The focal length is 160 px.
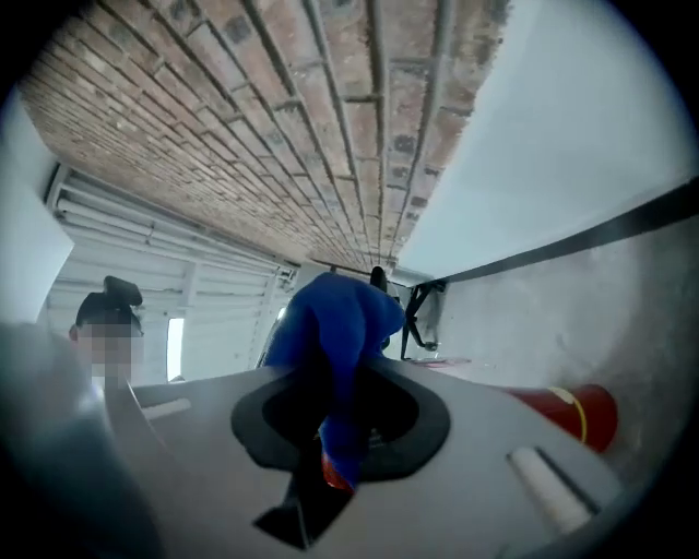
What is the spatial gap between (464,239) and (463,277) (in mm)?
380

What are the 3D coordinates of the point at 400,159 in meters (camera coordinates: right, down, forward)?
(0.092, -0.198, 0.243)

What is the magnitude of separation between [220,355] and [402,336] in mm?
3177

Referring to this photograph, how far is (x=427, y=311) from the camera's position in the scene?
106.7 cm

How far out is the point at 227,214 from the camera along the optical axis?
2.844 feet

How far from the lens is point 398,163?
0.252m

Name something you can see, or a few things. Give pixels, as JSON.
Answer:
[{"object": "blue cloth", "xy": [338, 318]}]

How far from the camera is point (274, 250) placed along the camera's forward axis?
223.6 cm

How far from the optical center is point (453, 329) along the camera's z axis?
0.657 meters

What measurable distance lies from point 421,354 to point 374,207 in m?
0.934

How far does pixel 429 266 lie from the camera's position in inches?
29.50

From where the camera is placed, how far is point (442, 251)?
1.733ft

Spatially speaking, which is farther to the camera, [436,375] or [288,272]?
[288,272]

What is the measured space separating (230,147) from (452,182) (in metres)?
0.471

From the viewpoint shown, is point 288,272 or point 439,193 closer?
point 439,193

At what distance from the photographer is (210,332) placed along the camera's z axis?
2172 mm

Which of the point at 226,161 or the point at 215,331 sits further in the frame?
the point at 215,331

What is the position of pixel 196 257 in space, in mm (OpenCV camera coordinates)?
(-1718, -206, 1495)
